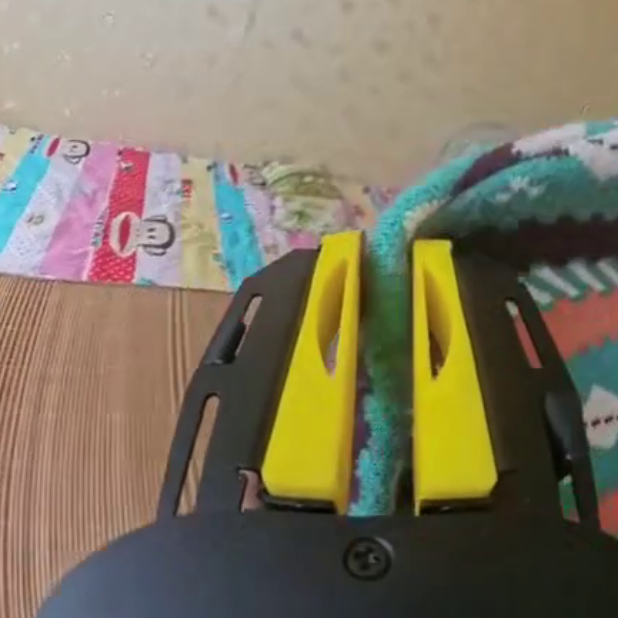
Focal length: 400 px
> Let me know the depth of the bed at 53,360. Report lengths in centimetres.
It's 69.4 centimetres away.
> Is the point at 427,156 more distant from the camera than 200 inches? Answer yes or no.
no
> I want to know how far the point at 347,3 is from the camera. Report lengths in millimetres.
That's 1322 millimetres.
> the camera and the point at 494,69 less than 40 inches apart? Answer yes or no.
no
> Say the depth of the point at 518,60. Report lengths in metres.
Depth: 1.609 metres.
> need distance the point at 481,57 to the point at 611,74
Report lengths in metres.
Roughly 1.076 metres in a straight line.
